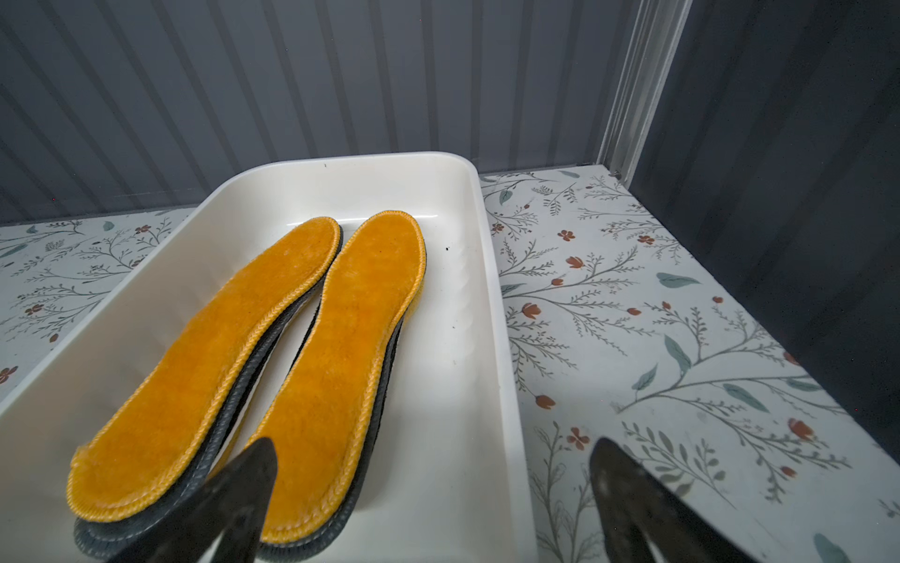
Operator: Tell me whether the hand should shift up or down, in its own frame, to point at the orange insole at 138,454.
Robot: down
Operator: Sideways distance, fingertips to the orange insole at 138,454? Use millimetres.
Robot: 156 to the left
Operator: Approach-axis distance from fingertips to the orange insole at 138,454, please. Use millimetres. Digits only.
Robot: 45
